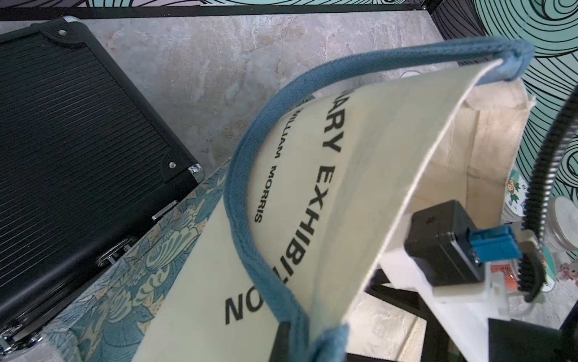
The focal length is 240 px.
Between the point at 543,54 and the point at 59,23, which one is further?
the point at 543,54

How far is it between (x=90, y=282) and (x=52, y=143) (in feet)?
0.392

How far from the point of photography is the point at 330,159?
11.5 cm

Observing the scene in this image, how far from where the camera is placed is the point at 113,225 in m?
0.217

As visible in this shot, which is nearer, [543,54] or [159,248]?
[159,248]

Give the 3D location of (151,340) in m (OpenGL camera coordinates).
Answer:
(-0.082, -0.090, -0.147)

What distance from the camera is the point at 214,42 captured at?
0.391m

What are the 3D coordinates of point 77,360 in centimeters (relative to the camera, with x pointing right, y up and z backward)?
(-14.6, -11.7, -17.2)

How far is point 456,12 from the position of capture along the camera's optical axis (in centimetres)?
62.4

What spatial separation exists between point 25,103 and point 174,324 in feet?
0.761

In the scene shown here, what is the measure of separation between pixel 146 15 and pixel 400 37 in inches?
19.81

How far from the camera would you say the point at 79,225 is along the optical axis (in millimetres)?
210

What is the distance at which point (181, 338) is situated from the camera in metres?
0.136

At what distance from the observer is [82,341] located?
180 millimetres

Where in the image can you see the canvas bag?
(373, 167)

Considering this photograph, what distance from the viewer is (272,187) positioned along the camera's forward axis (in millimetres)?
141

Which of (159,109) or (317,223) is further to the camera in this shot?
(159,109)

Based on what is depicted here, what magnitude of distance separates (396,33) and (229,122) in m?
0.455
